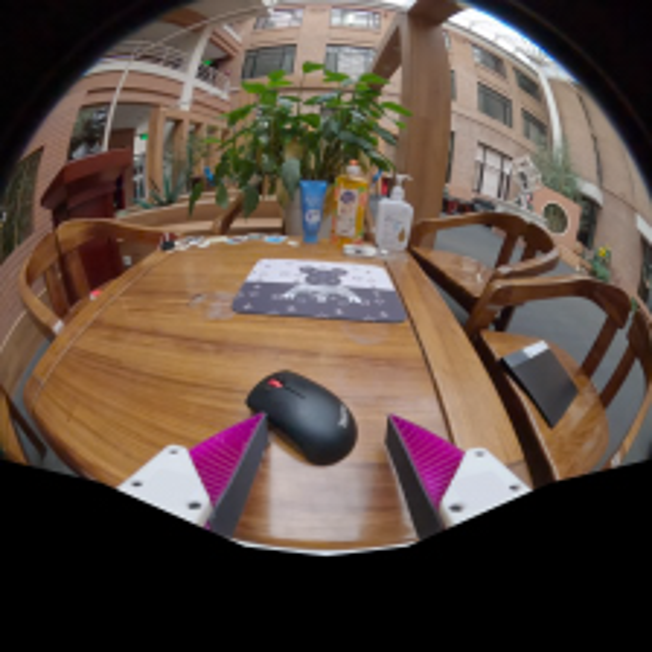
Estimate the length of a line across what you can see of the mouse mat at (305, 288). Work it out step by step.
Real span ≈ 25.3 cm
Opposite edges: (246, 285), (398, 294)
Span in the image = √((398 − 246)² + (294 − 285)²) = 152 px
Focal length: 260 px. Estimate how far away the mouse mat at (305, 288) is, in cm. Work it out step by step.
Distance from the camera = focal length × real span ÷ span in the image = 260 × 25.3 ÷ 152 = 43.3 cm
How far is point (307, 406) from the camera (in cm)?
18.8
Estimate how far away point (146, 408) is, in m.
0.191
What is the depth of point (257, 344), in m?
0.288
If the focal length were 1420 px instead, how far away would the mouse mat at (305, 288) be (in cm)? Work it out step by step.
Distance from the camera = focal length × real span ÷ span in the image = 1420 × 25.3 ÷ 152 = 236.4 cm
